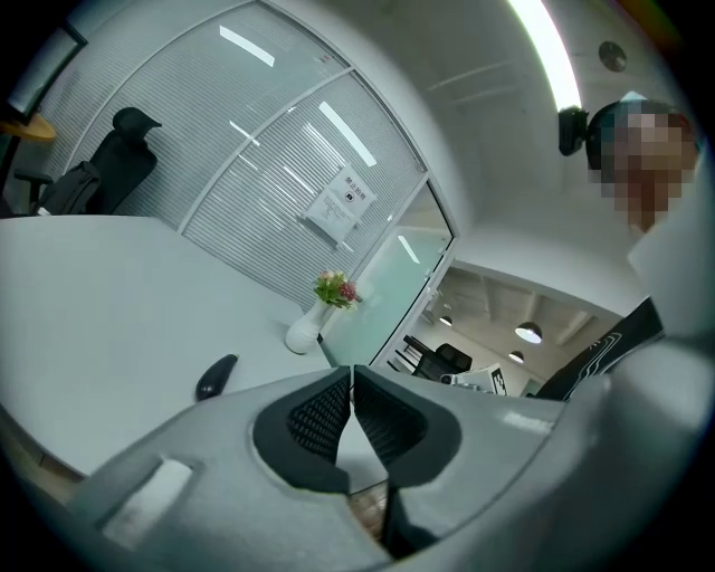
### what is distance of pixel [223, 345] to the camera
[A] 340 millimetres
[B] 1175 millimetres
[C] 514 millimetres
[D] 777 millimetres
A

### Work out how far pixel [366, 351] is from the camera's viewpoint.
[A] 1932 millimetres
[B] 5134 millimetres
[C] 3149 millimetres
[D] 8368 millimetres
A

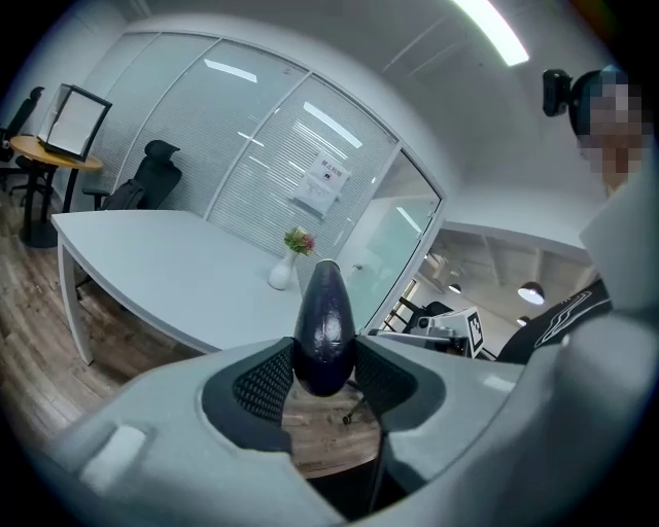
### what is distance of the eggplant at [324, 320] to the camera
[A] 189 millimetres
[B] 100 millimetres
B

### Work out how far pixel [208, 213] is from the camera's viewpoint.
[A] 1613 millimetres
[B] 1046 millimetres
B

